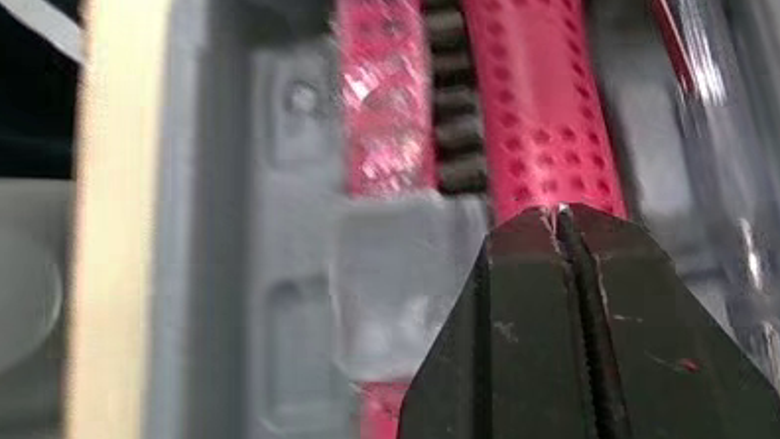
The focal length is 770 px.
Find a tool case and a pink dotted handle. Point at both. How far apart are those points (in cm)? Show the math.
Tool case: pixel (300, 292), depth ≈ 14.0 cm
Pink dotted handle: pixel (550, 158), depth ≈ 12.8 cm
Difference across the image ≈ 5.1 cm
Depth difference = 14.0 - 12.8 = 1.2 cm
Distance = √(difference across the image² + depth difference²) = √(5.1² + 1.2²) = 5.2 cm
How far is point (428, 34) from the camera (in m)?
0.149
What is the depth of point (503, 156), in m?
0.132
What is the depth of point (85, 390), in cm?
14.7
